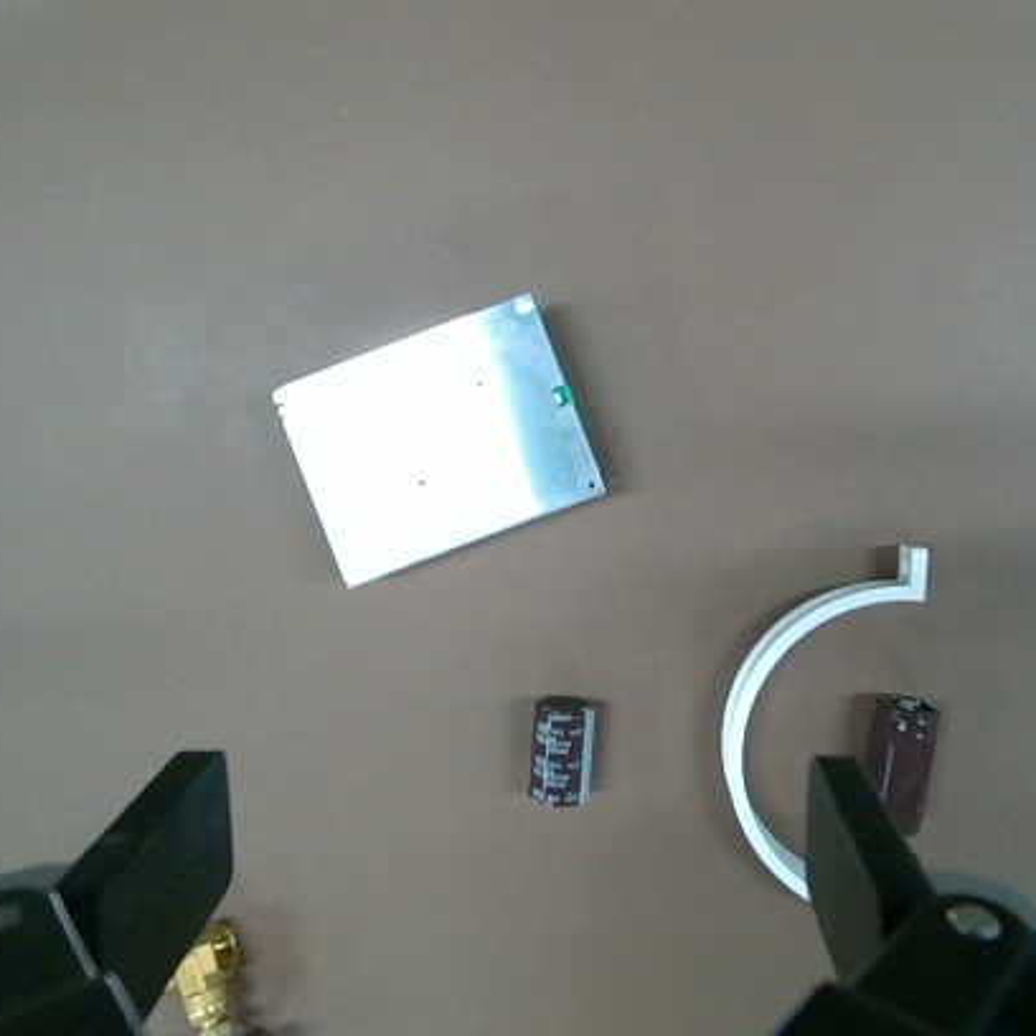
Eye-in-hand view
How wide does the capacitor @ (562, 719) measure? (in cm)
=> Approximately 2.9 cm
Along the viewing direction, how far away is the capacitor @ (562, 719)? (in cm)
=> Approximately 47.1 cm
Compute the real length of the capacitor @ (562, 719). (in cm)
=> Approximately 5.1 cm
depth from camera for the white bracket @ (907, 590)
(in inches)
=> Approximately 18.2 in
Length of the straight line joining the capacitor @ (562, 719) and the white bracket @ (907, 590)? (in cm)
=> Approximately 17.5 cm
